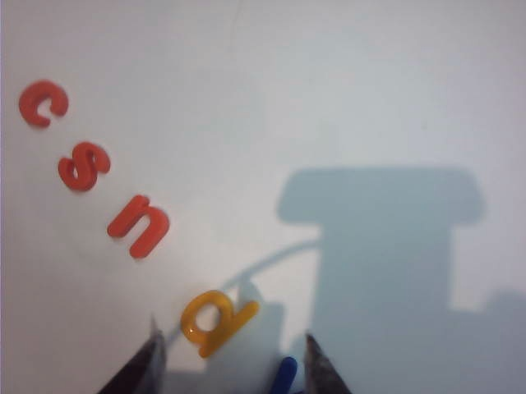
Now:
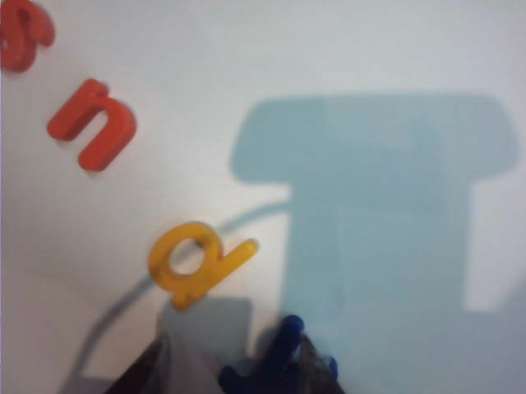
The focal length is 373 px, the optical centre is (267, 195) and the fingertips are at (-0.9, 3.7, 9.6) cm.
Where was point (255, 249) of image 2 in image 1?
[257, 308]
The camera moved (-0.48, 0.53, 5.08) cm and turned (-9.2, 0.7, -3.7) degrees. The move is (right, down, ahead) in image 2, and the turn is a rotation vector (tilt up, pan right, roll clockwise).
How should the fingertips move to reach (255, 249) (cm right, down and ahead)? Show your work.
Match in image 1: (257, 308)
Lens distortion: small
Without the rotation = (257, 308) rotated by (9.2, -0.7, 3.7) degrees = (248, 244)
Parallax in x = 248 - 255 = -7 px, too small to triangulate
Depth ≈ 11.5 cm
Right of the camera = (x - centre x) × depth / focal length = (255 - 267) × 11.5 / 373 = -0.4 cm
Down from the camera = (y - centre y) × depth / focal length = (249 - 195) × 11.5 / 373 = 1.7 cm
From the fingertips = (right, down, depth) - fingertips = (-0.4, 1.7, 11.5) - (-0.9, 3.7, 9.6) = (0.5, -2.0, 1.9) cm
Between the fingers? no
